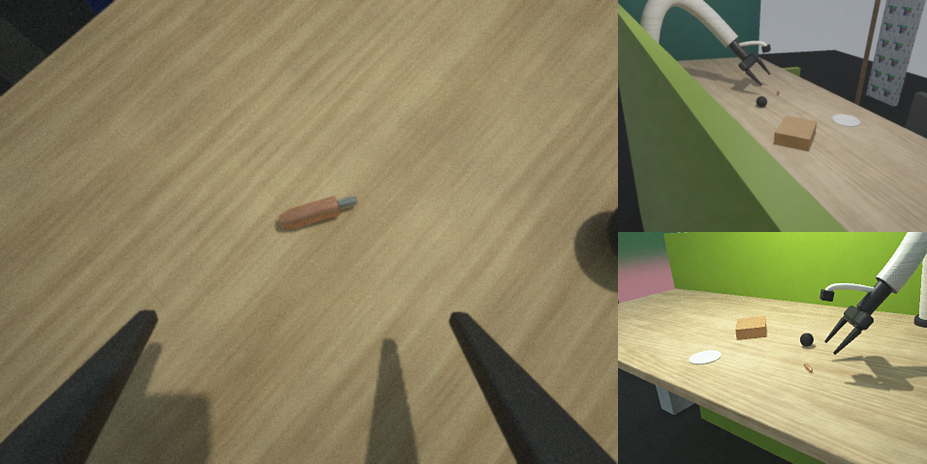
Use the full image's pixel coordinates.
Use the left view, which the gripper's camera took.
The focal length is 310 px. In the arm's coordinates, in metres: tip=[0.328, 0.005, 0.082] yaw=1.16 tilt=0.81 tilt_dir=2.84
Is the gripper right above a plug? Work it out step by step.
Plug: at (315, 211)
Where the gripper would land if lowered straight down: (316, 314)
Gap right in the image ≈ 0.001 m
Gap up in the image ≈ 0.053 m
Image right, in the arm's axes = (cos(yaw), sin(yaw)) = (cos(1.16), sin(1.16)) = (0.399, 0.917)
Image up, in the arm's axes = (-sin(yaw), cos(yaw)) = (-0.917, 0.399)
Move = gap right × image right + gap up × image up = 0.001 × (0.399, 0.917) + 0.053 × (-0.917, 0.399) = (-0.048, 0.022) m
New position = tip + move = (0.328, 0.005) + (-0.048, 0.022) = (0.280, 0.027) m
Distance to move = √((-0.048)² + 0.022²) = 0.053 m
Lined up (within 0.02 m)? 0.053 ≥ 0.02, so no
